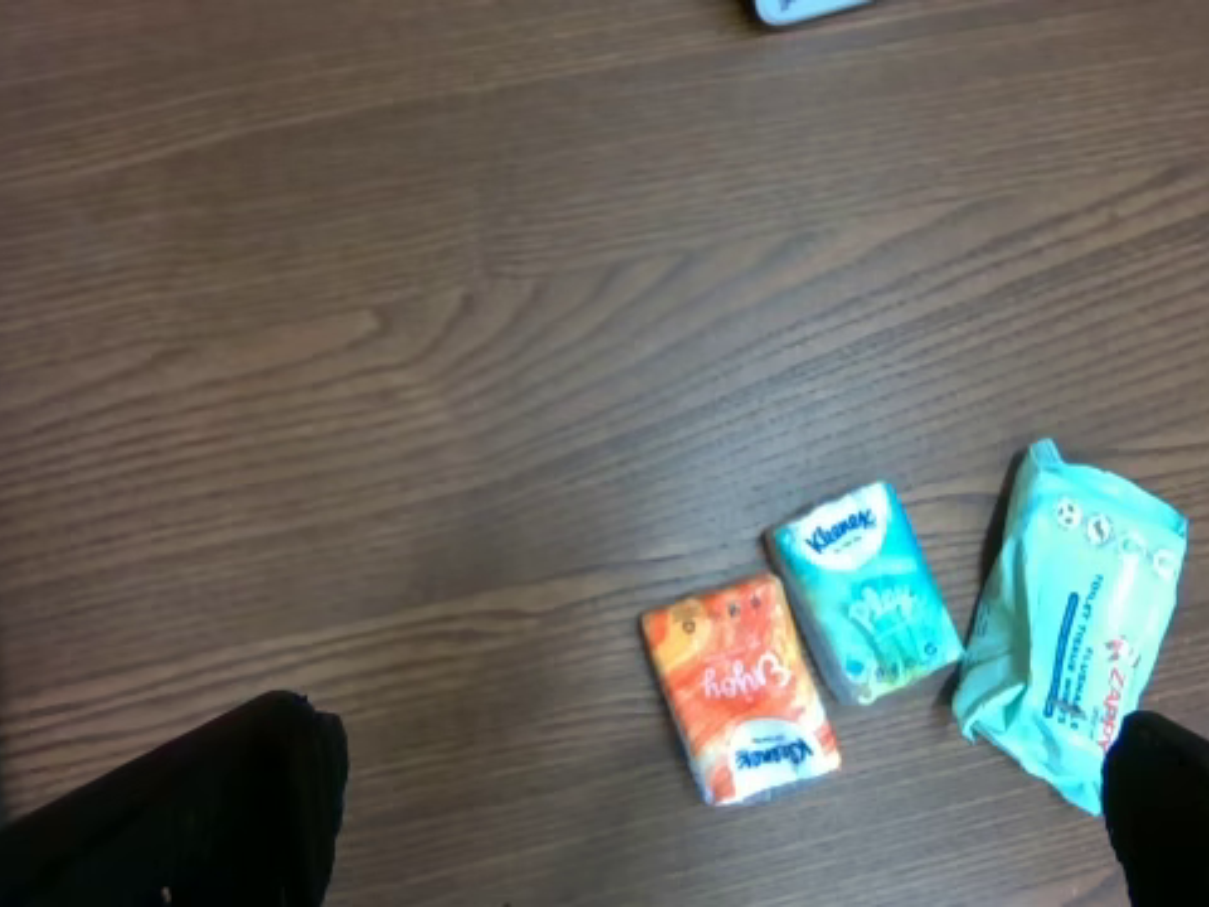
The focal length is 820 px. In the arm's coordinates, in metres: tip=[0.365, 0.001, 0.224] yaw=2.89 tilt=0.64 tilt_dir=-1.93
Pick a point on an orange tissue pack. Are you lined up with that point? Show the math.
Orange tissue pack: at (724, 641)
Where the gripper would land if lowered vertically: (669, 648)
Gap right in the picture ≈ 0.020 m
Gap up in the picture ≈ 0.003 m
Picture right, in the arm's axes = (cos(yaw), sin(yaw)) = (cos(2.89), sin(2.89)) = (-0.969, 0.249)
Picture up, in the arm's axes = (-sin(yaw), cos(yaw)) = (-0.249, -0.969)
Move = gap right * picture right + gap up * picture up = 0.020 * (-0.969, 0.249) + 0.003 * (-0.249, -0.969) = (-0.020, 0.002) m
New position = tip + move = (0.365, 0.001) + (-0.020, 0.002) = (0.345, 0.003) m
Length of the move = sqrt((-0.020)^2 + 0.002^2) = 0.02010 m
Lined up (within 0.02 m)? 0.02010 >= 0.02, so no
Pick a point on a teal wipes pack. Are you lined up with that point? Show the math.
Teal wipes pack: at (1076, 603)
Where the gripper would land if lowered vertically: (669, 648)
Gap right in the picture ≈ 0.157 m
Gap up in the picture ≈ 0.018 m
Picture right, in the arm's axes = (cos(yaw), sin(yaw)) = (cos(2.89), sin(2.89)) = (-0.969, 0.249)
Picture up, in the arm's axes = (-sin(yaw), cos(yaw)) = (-0.249, -0.969)
Move = gap right * picture right + gap up * picture up = 0.157 * (-0.969, 0.249) + 0.018 * (-0.249, -0.969) = (-0.157, 0.022) m
New position = tip + move = (0.365, 0.001) + (-0.157, 0.022) = (0.208, 0.023) m
Length of the move = sqrt((-0.157)^2 + 0.022^2) = 0.159 m
Lined up (within 0.02 m)? 0.159 >= 0.02, so no
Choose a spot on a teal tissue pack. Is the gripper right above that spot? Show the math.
Teal tissue pack: at (847, 553)
Where the gripper would land if lowered vertically: (669, 648)
Gap right in the picture ≈ 0.066 m
Gap up in the picture ≈ 0.034 m
Picture right, in the arm's axes = (cos(yaw), sin(yaw)) = (cos(2.89), sin(2.89)) = (-0.969, 0.249)
Picture up, in the arm's axes = (-sin(yaw), cos(yaw)) = (-0.249, -0.969)
Move = gap right * picture right + gap up * picture up = 0.066 * (-0.969, 0.249) + 0.034 * (-0.249, -0.969) = (-0.072, -0.017) m
New position = tip + move = (0.365, 0.001) + (-0.072, -0.017) = (0.293, -0.016) m
Length of the move = sqrt((-0.072)^2 + (-0.017)^2) = 0.074 m
Lined up (within 0.02 m)? 0.074 >= 0.02, so no
